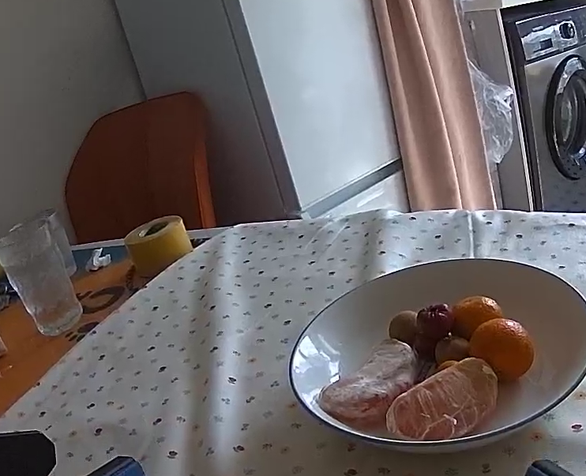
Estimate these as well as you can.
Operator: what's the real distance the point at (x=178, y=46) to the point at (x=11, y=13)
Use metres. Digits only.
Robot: 0.46
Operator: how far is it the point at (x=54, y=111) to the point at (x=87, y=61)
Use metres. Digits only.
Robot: 0.16
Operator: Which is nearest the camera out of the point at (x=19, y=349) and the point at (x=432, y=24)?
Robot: point at (x=19, y=349)
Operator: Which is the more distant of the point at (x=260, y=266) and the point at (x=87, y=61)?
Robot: point at (x=87, y=61)
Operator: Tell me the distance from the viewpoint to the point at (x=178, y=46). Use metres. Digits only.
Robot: 1.31
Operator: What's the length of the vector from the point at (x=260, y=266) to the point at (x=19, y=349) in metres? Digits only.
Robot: 0.31
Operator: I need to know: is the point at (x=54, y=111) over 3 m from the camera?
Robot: No.
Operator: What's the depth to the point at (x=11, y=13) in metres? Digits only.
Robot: 1.29
